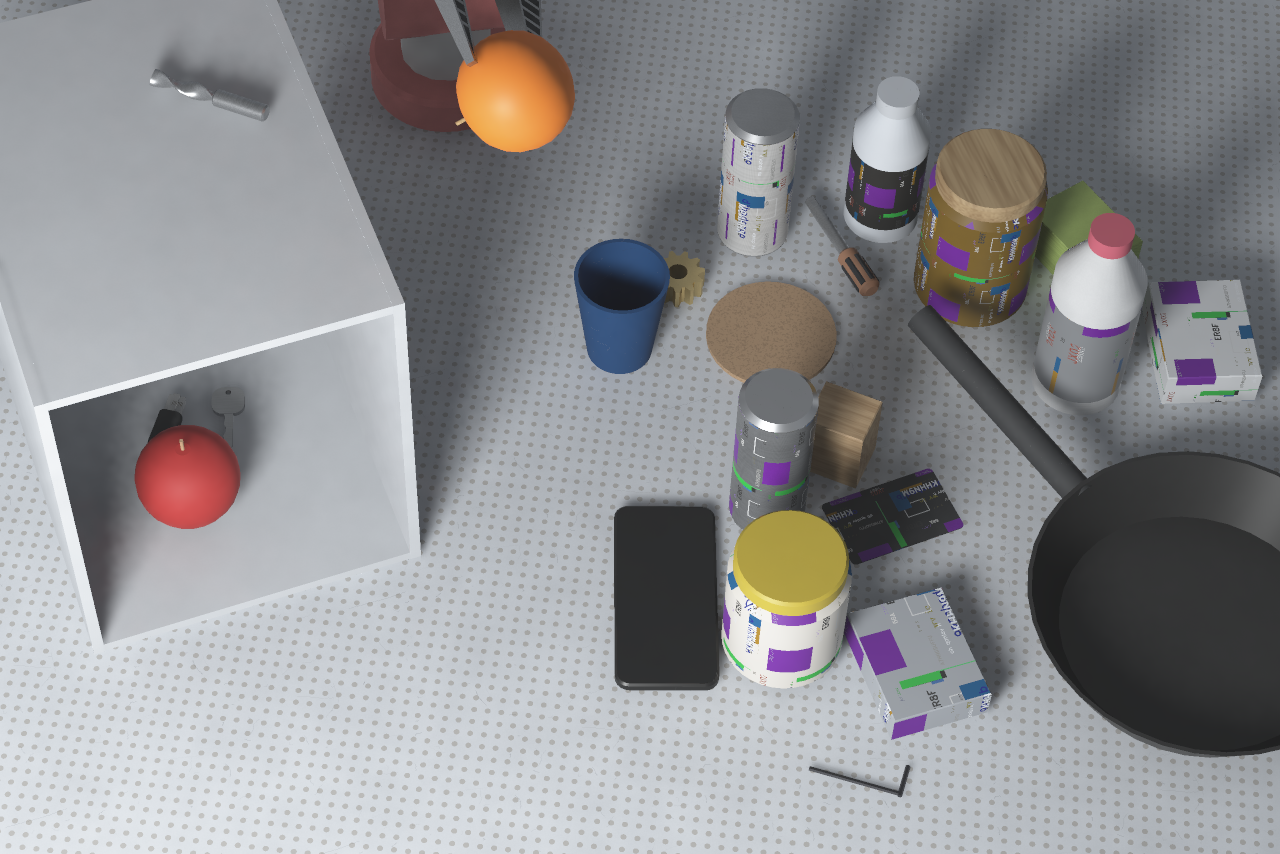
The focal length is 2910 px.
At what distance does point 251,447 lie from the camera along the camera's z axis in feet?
6.699

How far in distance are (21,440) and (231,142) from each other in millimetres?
330

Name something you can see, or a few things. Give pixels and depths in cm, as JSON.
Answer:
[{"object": "block", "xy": [844, 434], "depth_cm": 200.0}, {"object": "can", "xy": [757, 171], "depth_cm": 207.9}]

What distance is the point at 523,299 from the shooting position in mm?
2134

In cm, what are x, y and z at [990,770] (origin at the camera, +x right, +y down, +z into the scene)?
(23.0, 22.6, 191.6)

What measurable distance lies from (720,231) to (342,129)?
306 mm

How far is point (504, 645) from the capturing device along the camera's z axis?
6.437ft

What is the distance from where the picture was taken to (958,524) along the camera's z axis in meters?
2.028

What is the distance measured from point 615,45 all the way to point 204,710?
2.166ft

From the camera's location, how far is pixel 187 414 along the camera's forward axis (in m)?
2.057

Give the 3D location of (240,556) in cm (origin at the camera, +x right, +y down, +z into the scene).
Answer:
(-27.3, 8.8, 198.9)

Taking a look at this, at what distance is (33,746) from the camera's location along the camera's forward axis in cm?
190.8

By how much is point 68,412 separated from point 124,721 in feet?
0.830

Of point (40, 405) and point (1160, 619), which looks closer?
point (40, 405)

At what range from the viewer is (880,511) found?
2.032 meters

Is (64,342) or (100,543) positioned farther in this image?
(100,543)

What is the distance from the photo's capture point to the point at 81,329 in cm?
175.5

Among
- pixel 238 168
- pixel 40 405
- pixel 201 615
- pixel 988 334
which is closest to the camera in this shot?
pixel 40 405
